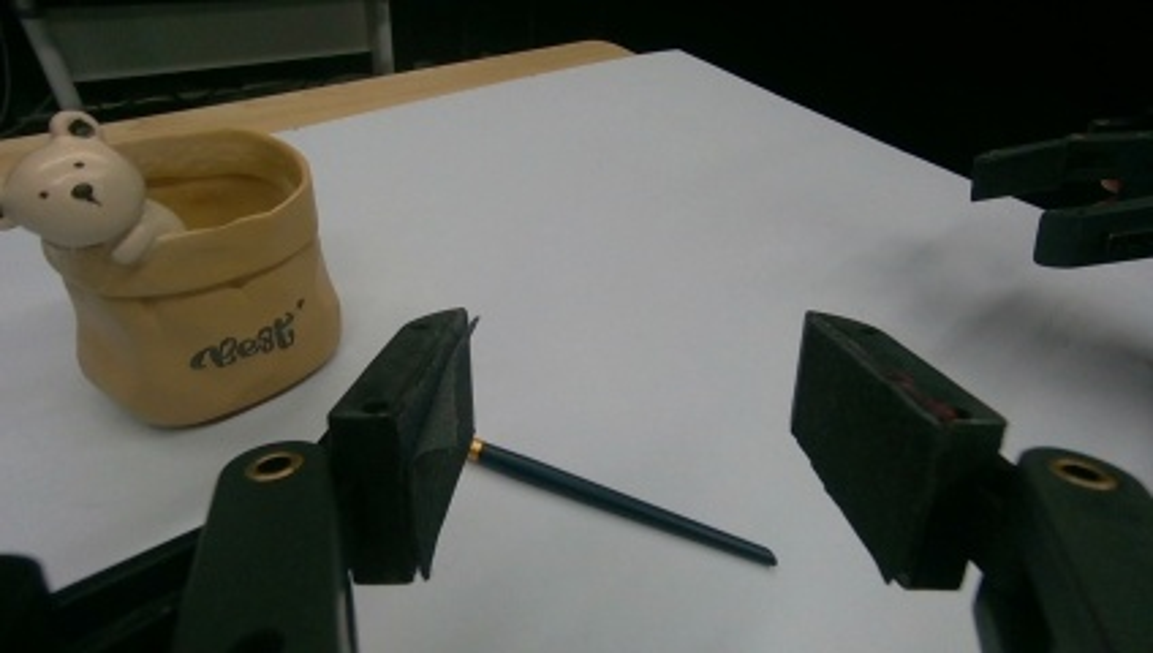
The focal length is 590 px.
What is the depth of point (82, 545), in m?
0.174
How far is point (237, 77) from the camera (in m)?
1.823
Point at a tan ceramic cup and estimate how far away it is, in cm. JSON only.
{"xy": [210, 319], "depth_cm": 18.4}
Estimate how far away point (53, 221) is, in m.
0.143
